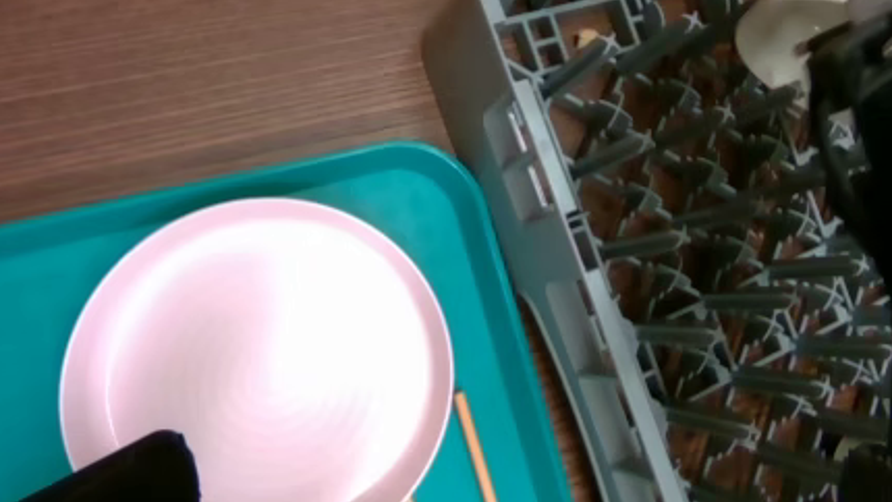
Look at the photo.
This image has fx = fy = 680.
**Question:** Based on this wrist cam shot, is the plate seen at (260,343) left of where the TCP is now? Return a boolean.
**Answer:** true

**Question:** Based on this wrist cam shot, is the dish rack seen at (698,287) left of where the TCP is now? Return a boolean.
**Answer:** false

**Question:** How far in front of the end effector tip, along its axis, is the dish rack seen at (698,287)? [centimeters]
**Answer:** 30.3

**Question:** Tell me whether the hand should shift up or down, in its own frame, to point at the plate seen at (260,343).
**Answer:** down

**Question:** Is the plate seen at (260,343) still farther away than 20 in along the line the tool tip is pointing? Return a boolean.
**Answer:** false

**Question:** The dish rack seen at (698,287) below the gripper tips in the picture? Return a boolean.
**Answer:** false

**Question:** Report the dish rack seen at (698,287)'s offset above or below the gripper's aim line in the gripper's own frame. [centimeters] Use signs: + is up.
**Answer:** -15.2

